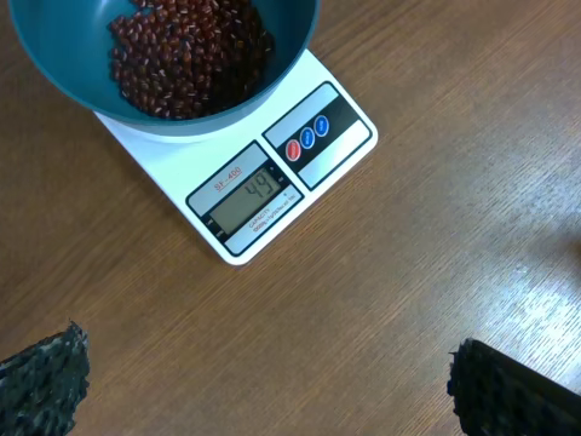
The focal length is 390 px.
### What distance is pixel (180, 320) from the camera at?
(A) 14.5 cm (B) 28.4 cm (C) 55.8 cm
B

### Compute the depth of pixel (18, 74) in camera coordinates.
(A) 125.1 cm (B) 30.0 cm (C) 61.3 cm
B

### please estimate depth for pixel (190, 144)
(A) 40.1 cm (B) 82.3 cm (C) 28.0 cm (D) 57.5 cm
C

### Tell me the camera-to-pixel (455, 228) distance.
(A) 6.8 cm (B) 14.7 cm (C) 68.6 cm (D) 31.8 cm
D

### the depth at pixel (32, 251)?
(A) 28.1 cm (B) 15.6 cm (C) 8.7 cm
A

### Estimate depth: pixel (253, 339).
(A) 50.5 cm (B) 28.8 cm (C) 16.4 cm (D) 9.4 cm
B

